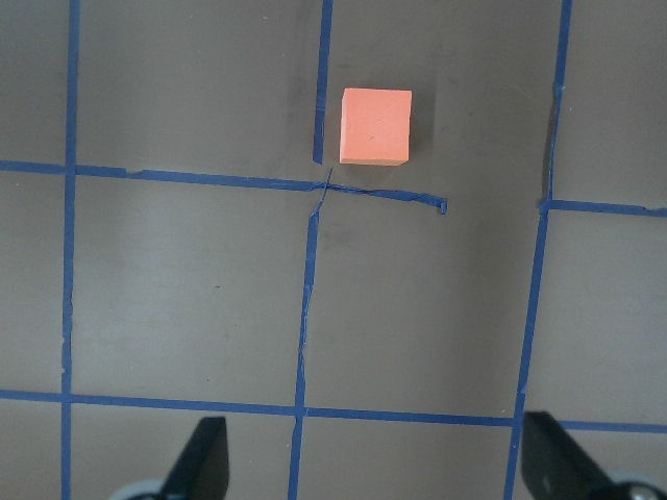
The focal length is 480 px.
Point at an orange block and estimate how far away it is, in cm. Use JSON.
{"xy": [376, 115], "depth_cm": 42.3}
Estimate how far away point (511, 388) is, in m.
0.519
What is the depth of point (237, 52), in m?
0.470
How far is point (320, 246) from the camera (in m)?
0.495
